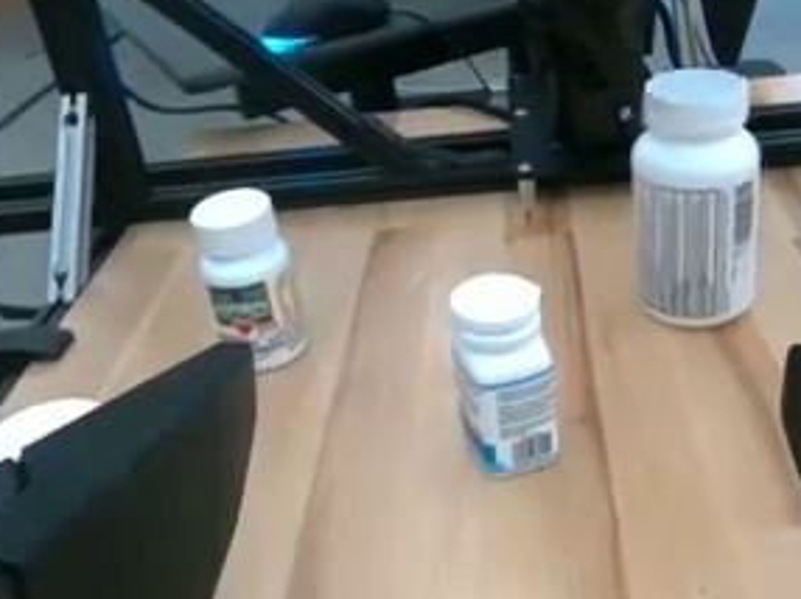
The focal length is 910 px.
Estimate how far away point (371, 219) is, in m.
0.66
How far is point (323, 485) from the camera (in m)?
0.42
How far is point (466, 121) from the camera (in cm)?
78.3
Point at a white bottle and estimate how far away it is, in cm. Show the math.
Position in the image: (695, 155)
Edges: (695, 71), (695, 326)
Size in the image = 326 − 71 = 255 px
True size ≈ 13.8 cm
Depth = focal length × true size ÷ size in the image = 910 × 13.8 ÷ 255 = 49.2 cm
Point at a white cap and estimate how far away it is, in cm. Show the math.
Position in the image: (695, 99)
Edges: (645, 102), (749, 102)
Size in the image = 749 − 645 = 104 px
True size ≈ 5.1 cm
Depth = focal length × true size ÷ size in the image = 910 × 5.1 ÷ 104 = 44.6 cm
